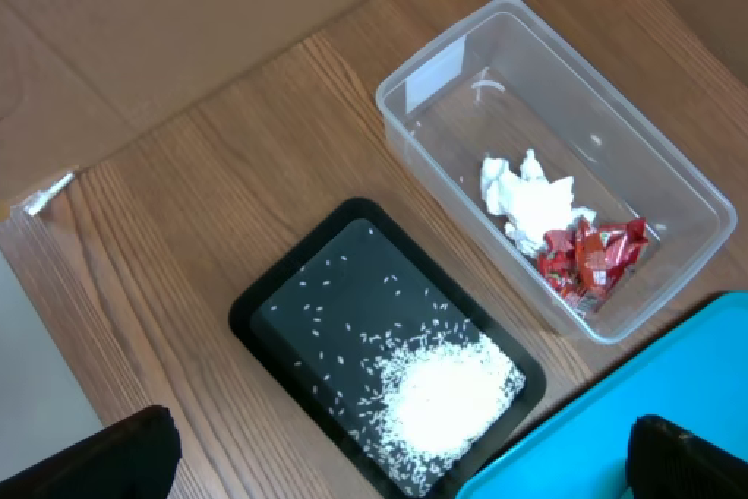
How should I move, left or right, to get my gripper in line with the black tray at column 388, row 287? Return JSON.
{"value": "left"}
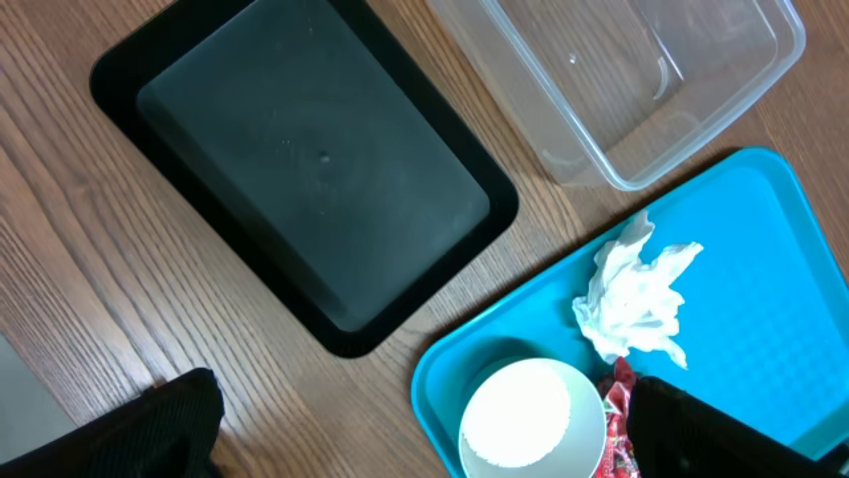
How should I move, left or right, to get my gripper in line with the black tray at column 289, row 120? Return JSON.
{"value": "left"}
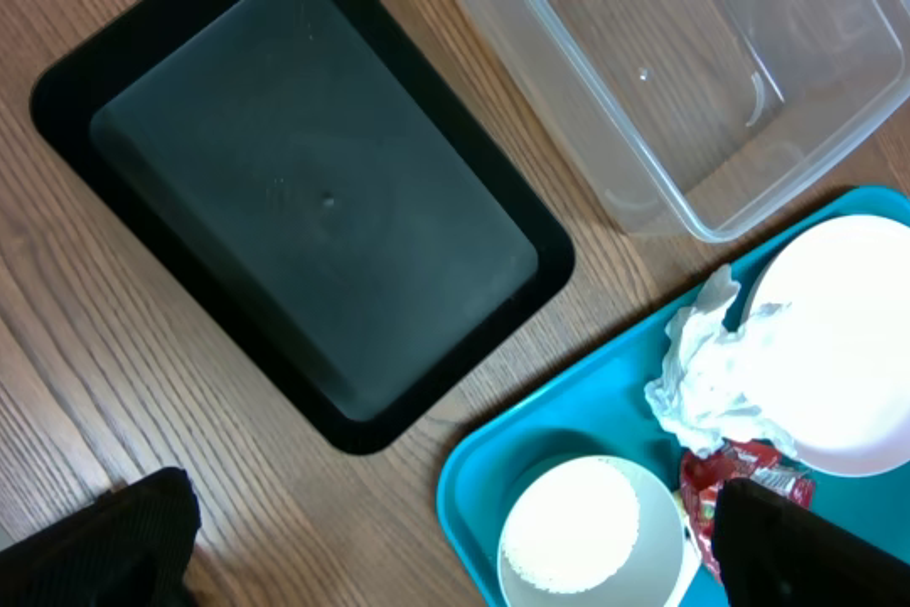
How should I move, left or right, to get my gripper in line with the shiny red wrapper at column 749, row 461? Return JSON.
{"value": "right"}
